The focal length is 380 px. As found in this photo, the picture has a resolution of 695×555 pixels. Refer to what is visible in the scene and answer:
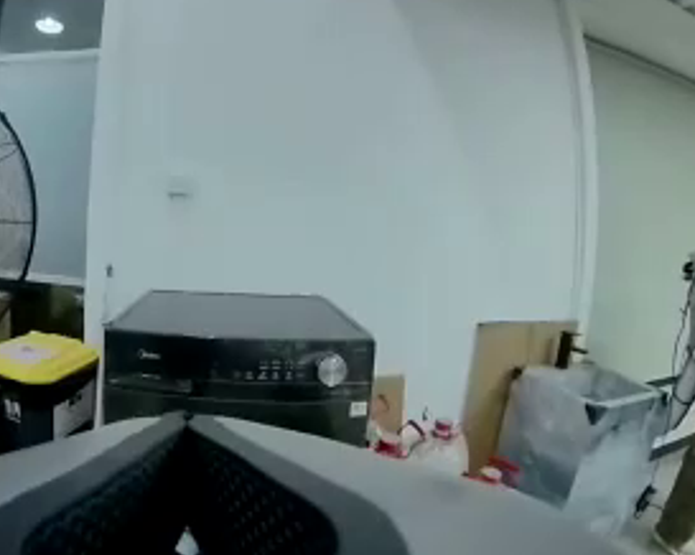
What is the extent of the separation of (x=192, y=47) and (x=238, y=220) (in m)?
0.76

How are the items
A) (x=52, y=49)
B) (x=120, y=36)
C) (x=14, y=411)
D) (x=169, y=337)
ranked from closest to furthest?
1. (x=169, y=337)
2. (x=14, y=411)
3. (x=120, y=36)
4. (x=52, y=49)

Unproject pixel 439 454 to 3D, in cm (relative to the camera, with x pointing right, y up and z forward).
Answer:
(33.3, -59.1, 135.3)

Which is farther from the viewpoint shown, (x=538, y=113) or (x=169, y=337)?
(x=538, y=113)

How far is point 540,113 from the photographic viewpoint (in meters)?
1.86

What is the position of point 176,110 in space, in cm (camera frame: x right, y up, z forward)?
(-64.6, 67.5, 134.6)

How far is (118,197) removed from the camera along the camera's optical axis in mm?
1320

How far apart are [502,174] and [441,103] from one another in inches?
16.79

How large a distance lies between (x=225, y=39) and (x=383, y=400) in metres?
1.65

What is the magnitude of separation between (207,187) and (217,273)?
35.5 centimetres

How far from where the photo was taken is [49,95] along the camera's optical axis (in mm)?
1426

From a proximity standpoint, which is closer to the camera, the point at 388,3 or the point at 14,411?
the point at 14,411

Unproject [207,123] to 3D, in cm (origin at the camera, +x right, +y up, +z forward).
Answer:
(-52.7, 61.9, 139.2)

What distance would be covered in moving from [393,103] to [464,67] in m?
0.42

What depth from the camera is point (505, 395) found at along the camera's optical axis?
1954 mm

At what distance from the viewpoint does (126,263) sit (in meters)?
1.37

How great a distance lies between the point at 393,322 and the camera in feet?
5.72

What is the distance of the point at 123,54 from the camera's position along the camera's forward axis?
1.24 metres

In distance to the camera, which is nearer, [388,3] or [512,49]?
[388,3]

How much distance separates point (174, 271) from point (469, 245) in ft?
4.20

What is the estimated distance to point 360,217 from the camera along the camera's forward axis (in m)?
1.63

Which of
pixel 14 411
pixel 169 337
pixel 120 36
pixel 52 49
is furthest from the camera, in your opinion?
pixel 52 49

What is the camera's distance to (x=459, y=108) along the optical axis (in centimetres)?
171.5
